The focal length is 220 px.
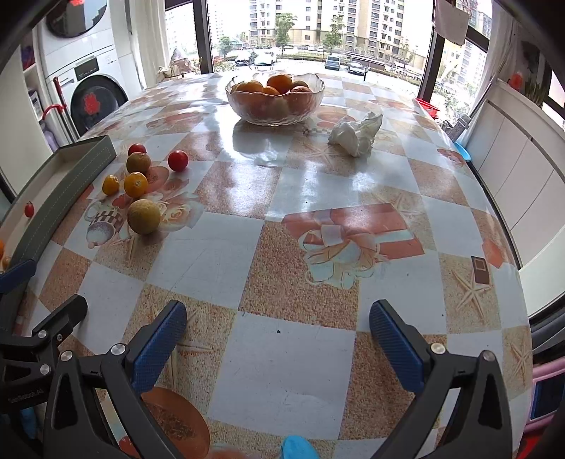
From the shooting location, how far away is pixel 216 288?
0.395ft

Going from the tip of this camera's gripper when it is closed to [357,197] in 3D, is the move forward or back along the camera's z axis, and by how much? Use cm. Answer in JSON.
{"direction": "forward", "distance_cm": 3.2}

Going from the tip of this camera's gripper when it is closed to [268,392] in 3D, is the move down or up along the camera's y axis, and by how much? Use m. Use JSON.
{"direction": "down", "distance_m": 0.037}

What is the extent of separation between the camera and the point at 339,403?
0.08 metres

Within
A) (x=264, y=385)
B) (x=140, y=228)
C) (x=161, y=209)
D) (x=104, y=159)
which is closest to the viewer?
(x=264, y=385)

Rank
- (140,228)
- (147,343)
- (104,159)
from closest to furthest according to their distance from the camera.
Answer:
(147,343)
(140,228)
(104,159)

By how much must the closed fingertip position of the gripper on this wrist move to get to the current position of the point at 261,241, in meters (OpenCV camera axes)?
(-0.011, -0.036, 0.009)

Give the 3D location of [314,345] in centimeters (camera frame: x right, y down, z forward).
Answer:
(1.9, 5.4, 10.2)

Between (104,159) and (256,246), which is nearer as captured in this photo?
(256,246)

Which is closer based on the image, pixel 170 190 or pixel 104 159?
pixel 170 190

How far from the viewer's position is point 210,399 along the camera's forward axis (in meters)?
0.08

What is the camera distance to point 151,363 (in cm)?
6.6

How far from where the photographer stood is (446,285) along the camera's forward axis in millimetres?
116

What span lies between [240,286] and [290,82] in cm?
27.6

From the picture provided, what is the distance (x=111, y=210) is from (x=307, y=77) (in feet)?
0.96

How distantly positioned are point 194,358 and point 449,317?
0.16 m

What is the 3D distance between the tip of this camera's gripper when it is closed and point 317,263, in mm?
33

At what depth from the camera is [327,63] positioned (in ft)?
9.50

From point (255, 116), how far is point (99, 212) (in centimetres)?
19.5

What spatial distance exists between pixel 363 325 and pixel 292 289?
0.148 feet

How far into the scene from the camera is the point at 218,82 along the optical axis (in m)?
0.39

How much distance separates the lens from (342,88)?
13.58 inches

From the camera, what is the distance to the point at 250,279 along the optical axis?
12.4 cm

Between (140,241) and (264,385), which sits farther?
(140,241)

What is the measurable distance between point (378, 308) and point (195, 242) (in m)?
0.12

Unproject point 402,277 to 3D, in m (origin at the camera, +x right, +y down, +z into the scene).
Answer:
(0.081, 0.023, 0.122)

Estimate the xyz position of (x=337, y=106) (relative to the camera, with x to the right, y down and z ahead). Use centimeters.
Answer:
(9.3, -20.8, 27.9)
